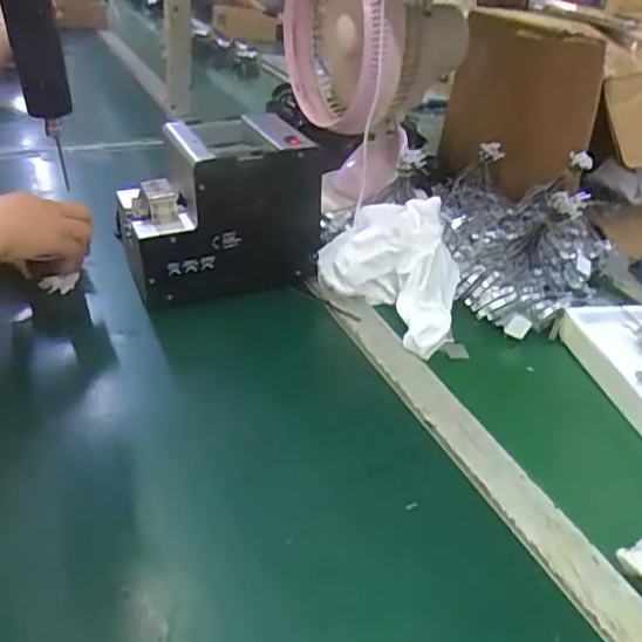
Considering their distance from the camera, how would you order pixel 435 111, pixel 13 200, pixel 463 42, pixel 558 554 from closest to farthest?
pixel 558 554 → pixel 13 200 → pixel 463 42 → pixel 435 111

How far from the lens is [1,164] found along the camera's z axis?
0.98m

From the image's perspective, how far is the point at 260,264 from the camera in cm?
65.9

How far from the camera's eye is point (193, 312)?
635 mm

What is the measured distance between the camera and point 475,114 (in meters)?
1.08

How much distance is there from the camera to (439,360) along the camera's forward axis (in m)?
0.63

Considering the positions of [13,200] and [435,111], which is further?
[435,111]

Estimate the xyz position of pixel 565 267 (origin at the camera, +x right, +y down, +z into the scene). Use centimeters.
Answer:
(27.8, -6.1, 75.0)

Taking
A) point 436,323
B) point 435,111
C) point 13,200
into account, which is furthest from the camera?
point 435,111

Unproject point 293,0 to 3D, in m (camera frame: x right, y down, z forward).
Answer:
(-0.034, -0.395, 0.813)

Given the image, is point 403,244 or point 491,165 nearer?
point 403,244

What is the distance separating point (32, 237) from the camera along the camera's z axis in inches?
21.81

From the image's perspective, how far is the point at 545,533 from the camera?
43.6 centimetres

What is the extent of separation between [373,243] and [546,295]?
192 mm

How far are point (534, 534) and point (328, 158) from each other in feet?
1.29

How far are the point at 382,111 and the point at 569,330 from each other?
1.121ft

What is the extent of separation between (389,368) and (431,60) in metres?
0.40

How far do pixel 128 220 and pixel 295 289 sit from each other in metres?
0.18

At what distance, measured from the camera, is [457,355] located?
2.075 ft

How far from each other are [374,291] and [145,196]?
0.24 metres

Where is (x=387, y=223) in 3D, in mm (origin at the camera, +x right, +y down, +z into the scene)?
(66, -98, 658)

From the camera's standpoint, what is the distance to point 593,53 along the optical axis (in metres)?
0.80

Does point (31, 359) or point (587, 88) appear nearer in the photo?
point (31, 359)
